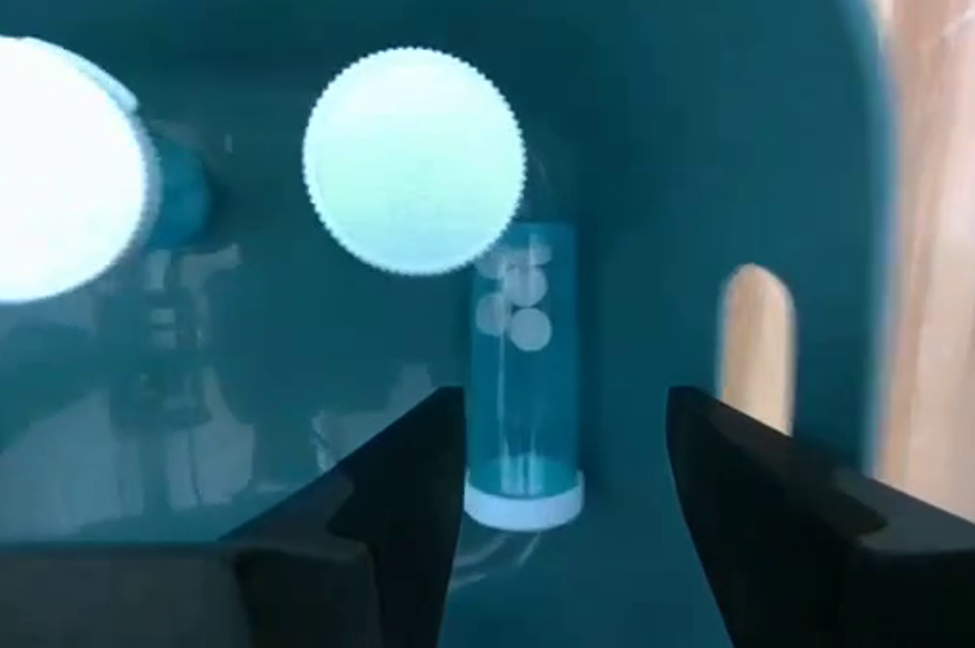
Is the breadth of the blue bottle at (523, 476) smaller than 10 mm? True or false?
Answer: False
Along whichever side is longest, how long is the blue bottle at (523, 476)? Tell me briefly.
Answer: I'd guess 59 mm.
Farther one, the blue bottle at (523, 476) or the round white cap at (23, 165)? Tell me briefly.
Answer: The blue bottle is further away.
